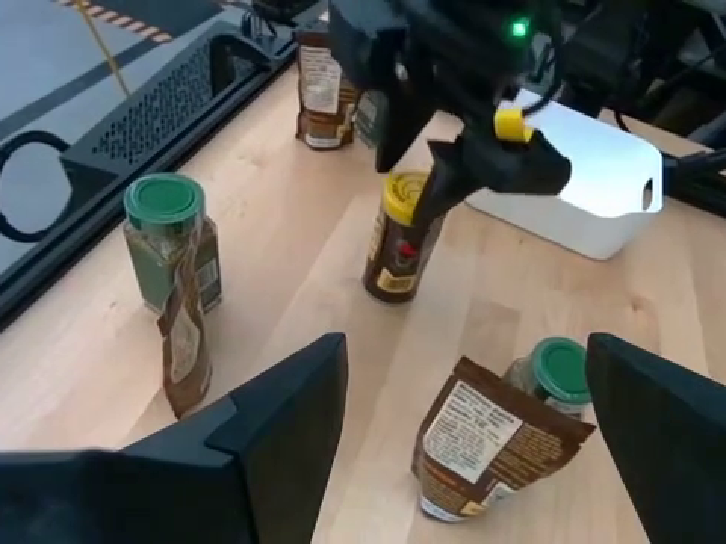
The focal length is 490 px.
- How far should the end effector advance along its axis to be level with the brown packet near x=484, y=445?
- ~12.9 centimeters
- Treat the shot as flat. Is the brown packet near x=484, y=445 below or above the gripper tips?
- below
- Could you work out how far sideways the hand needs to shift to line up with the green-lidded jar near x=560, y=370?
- 7.0 centimeters right
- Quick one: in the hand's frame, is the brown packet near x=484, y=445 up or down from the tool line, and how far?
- 12.6 centimeters down
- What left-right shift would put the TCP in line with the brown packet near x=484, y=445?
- 2.6 centimeters right
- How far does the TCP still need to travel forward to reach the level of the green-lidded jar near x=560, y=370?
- ~15.0 centimeters
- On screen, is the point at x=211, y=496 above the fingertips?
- no
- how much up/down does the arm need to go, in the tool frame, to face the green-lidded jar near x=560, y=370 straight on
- 9.1 centimeters down
